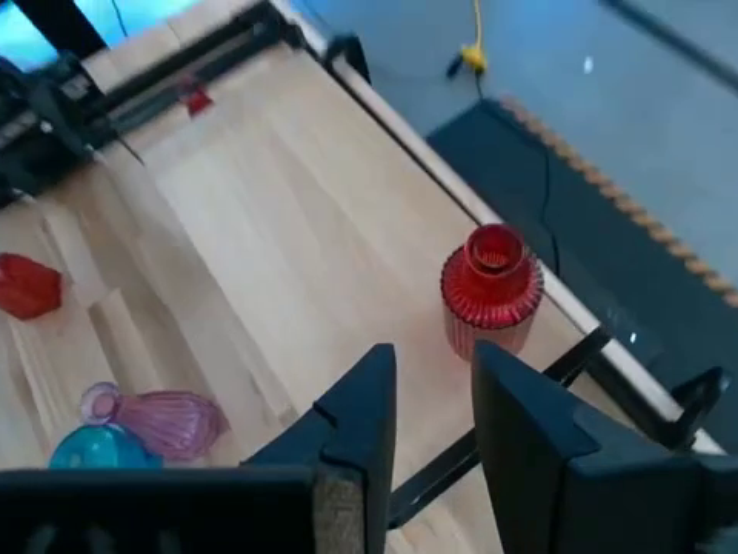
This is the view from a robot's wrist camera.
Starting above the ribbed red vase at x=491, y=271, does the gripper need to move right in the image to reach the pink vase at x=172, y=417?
No

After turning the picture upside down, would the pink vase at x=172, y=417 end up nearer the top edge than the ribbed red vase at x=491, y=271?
Yes

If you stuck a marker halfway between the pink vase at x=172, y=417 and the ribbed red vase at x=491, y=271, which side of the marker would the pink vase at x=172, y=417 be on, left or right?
Left

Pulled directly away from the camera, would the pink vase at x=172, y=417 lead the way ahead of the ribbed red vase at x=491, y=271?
Yes

